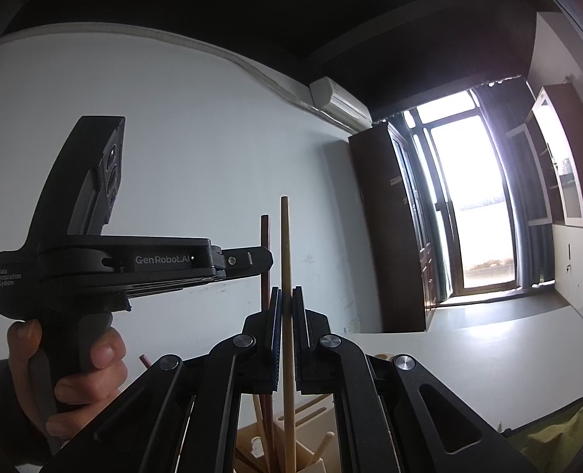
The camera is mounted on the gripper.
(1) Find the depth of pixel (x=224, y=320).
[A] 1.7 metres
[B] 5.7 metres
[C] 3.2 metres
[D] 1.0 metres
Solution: D
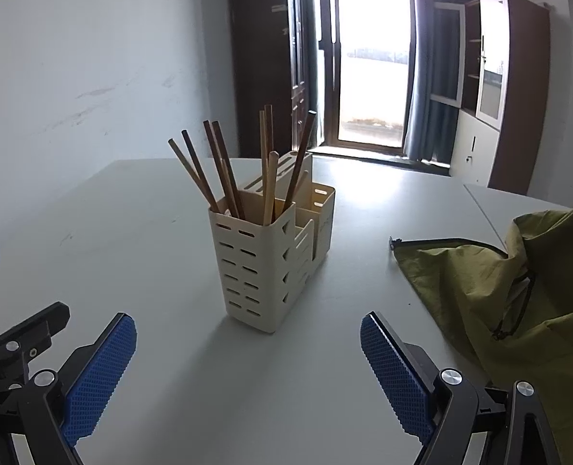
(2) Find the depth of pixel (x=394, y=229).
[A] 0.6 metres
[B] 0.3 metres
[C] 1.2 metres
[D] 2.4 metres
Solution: A
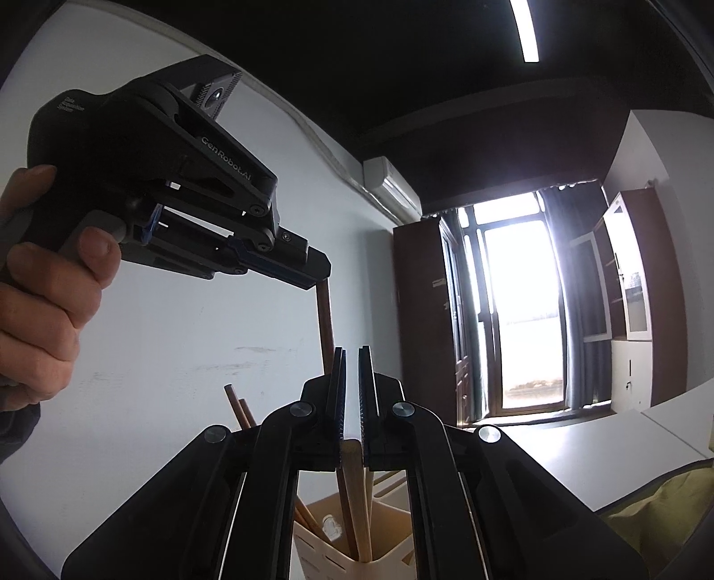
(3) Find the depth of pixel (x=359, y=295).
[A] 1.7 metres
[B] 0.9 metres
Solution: A
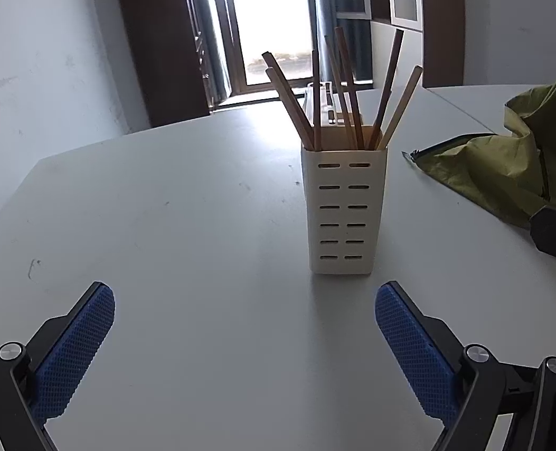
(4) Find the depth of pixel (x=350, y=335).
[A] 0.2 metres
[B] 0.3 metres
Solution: B
